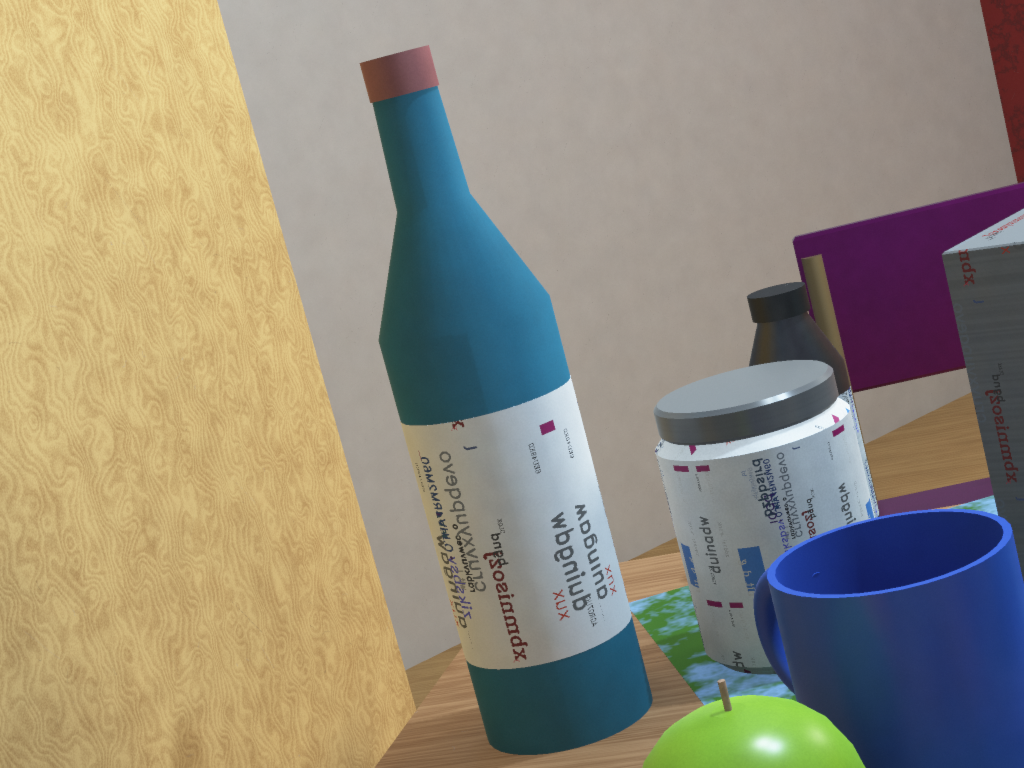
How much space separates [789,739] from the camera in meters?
0.573

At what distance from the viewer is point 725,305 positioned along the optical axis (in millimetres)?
4410

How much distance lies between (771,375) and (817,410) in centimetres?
4.0

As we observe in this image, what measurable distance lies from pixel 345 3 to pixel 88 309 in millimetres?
3058

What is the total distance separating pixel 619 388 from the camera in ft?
13.822

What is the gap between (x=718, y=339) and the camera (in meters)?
4.396

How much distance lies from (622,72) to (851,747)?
12.242 feet

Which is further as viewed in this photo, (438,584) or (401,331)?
(438,584)

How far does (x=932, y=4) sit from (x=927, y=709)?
176.40 inches

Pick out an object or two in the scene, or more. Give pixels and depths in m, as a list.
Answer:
- jar (754, 486): 0.783 m
- bottle (498, 446): 0.760 m

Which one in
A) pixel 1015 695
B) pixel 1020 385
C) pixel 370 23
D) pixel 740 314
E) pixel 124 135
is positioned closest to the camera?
pixel 1015 695

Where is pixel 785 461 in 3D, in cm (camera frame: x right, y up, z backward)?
(11.6, -3.3, -78.1)

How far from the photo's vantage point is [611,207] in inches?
165.46

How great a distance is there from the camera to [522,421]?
2.497ft

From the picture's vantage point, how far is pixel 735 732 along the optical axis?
0.577 m

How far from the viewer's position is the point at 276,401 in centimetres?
99.8

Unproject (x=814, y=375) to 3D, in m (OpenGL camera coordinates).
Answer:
(0.132, 0.004, -0.802)
